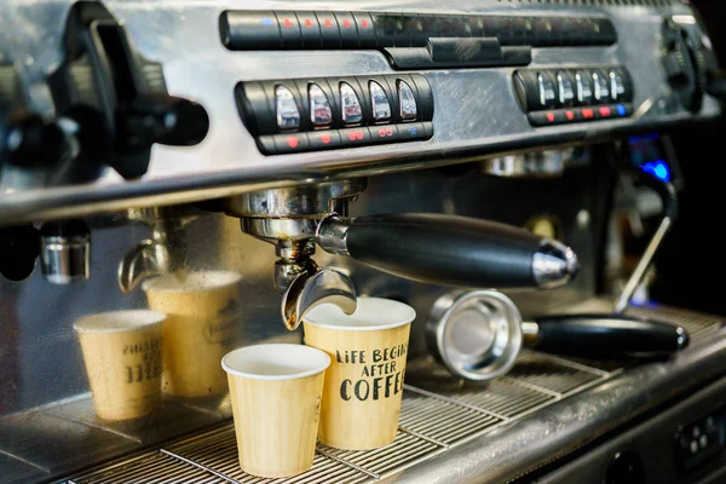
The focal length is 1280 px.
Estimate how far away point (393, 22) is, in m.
0.754
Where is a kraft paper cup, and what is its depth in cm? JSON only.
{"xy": [361, 370], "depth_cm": 80.0}
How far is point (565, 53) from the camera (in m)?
0.871
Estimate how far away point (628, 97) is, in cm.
91.1
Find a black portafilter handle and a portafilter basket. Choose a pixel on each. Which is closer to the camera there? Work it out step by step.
Black portafilter handle: at (450, 249), depth ≈ 69.5 cm
Portafilter basket: at (474, 333), depth ≈ 98.0 cm
Depths: 69.5 < 98.0
Answer: black portafilter handle
